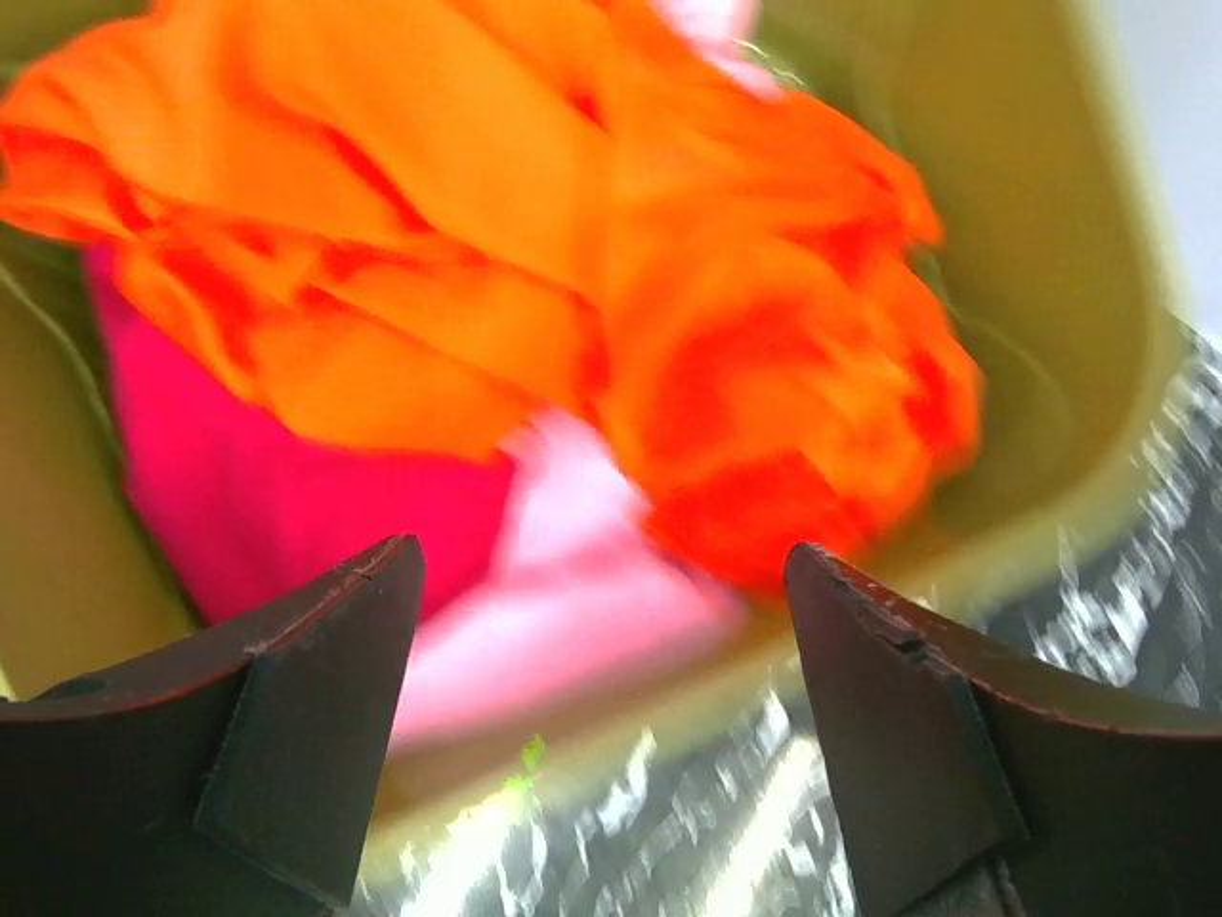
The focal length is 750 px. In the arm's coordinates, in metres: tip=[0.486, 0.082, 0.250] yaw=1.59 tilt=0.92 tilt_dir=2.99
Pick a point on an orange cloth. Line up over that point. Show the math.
Orange cloth: pixel (426, 220)
Going straight down, the gripper lands at: (531, 529)
Error right in the picture ≈ -0.039 m
Error up in the picture ≈ 0.099 m
Picture right, in the arm's axes = (cos(yaw), sin(yaw)) = (cos(1.59), sin(1.59)) = (-0.019, 1.000)
Picture up, in the arm's axes = (-sin(yaw), cos(yaw)) = (-1.000, -0.019)
Move = error right × picture right + error up × picture up = -0.039 × (-0.019, 1.000) + 0.099 × (-1.000, -0.019) = (-0.098, -0.041) m
Goal = tip + move = (0.486, 0.082) + (-0.098, -0.041) = (0.388, 0.041) m
Length of the move = √((-0.098)² + (-0.041)²) = 0.106 m
Lined up before moving (within 0.02 m)? 0.106 ≥ 0.02, so no
